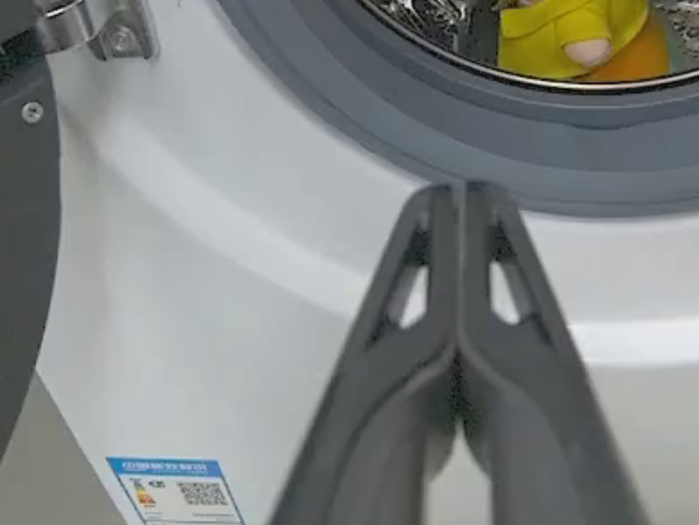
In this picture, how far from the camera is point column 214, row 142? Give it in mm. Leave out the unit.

400

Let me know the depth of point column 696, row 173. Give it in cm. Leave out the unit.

36.6

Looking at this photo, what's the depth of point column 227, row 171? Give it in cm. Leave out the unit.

41.1

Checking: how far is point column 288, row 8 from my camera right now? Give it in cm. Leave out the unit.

34.5

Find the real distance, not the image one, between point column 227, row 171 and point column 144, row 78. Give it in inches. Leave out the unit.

2.2

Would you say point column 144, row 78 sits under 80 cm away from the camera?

Yes

